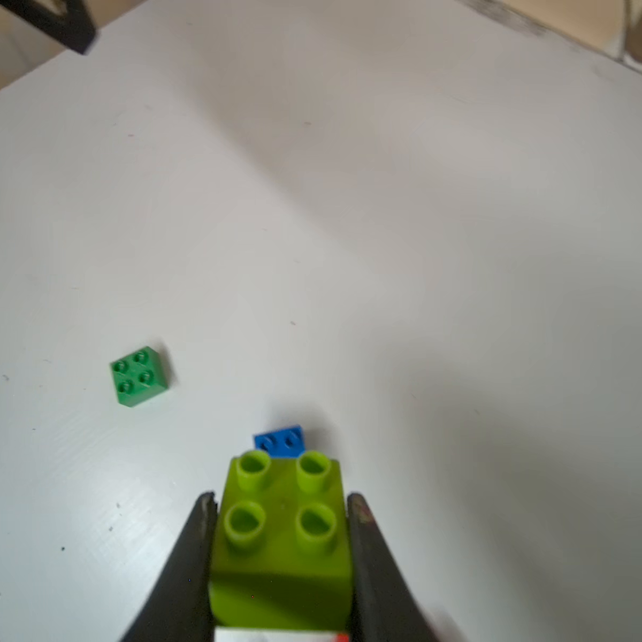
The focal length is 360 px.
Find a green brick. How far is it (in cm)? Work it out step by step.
Pixel: (280, 582)
Endpoints: (214, 539), (348, 541)
Apparent span = √((348 - 214)² + (541 - 539)²) = 134 px
True span ≈ 3.1 cm
Depth = focal length · true span / apparent span = 360 · 3.1 / 134 = 8.3 cm
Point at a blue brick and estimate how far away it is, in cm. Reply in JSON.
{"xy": [280, 442], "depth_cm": 22.7}
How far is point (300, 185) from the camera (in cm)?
34.1
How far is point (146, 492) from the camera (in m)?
0.256
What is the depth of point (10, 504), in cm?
26.1
